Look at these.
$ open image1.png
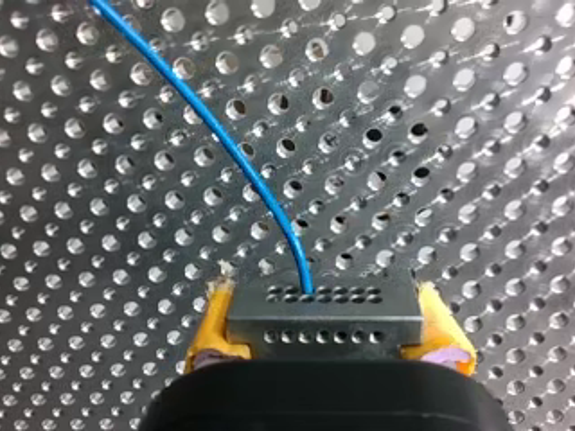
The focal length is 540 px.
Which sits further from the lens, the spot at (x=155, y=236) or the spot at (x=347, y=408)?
the spot at (x=155, y=236)
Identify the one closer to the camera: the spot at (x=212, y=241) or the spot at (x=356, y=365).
the spot at (x=356, y=365)
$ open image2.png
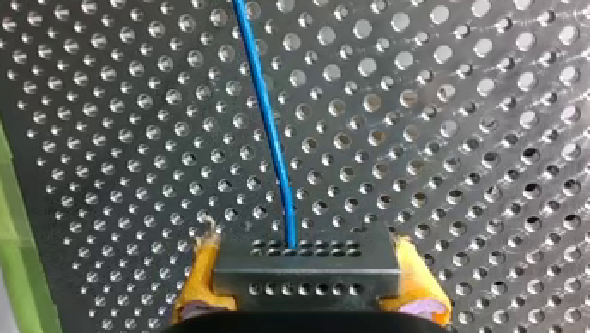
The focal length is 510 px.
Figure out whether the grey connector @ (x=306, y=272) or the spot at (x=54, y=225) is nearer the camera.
the grey connector @ (x=306, y=272)
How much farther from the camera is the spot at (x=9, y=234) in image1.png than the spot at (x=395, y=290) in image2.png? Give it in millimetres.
184mm
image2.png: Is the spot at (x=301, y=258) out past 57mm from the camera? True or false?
true
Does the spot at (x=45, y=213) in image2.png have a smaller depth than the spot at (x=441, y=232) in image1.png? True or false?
false
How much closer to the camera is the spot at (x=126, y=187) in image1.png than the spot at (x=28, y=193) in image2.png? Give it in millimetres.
97mm
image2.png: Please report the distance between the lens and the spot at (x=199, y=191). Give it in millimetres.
338mm
